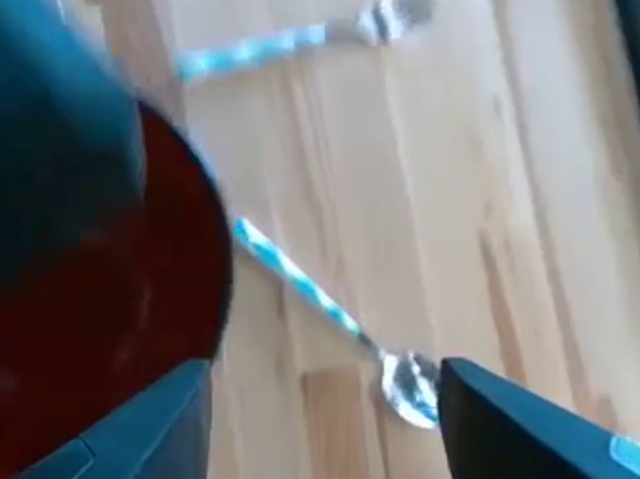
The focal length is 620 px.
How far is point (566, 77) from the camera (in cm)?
44.1
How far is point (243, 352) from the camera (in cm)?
38.0
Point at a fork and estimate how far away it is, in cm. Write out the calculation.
Pixel: (398, 12)
Opposite edges: (179, 79), (432, 5)
Size in the image = √((432 − 179)² + (79 − 5)²) = 264 px
Physical size ≈ 18.5 cm
Depth = focal length × physical size / size in the image = 620 × 18.5 / 264 = 43.4 cm
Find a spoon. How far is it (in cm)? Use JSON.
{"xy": [405, 369], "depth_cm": 39.0}
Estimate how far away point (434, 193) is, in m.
0.414
